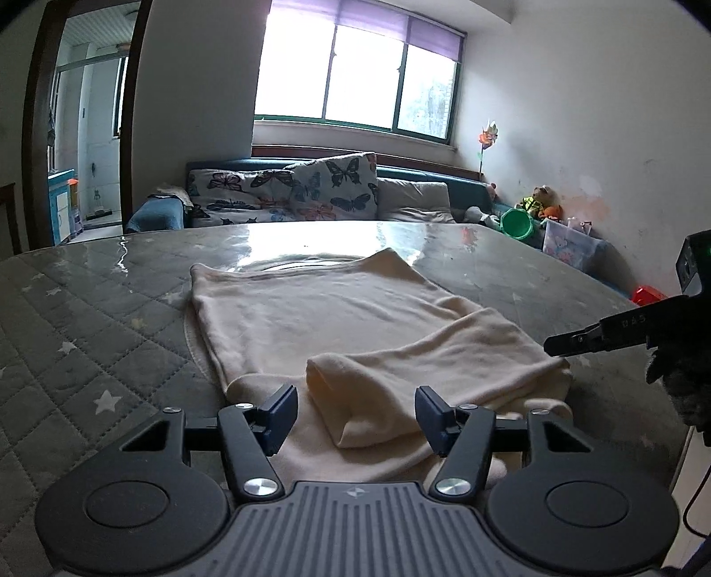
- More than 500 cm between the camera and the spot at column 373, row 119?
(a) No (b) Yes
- (a)
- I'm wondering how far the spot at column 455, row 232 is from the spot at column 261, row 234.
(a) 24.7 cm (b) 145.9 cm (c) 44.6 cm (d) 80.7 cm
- (c)
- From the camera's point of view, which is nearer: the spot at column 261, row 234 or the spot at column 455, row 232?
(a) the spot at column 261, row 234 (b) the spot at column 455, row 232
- (a)
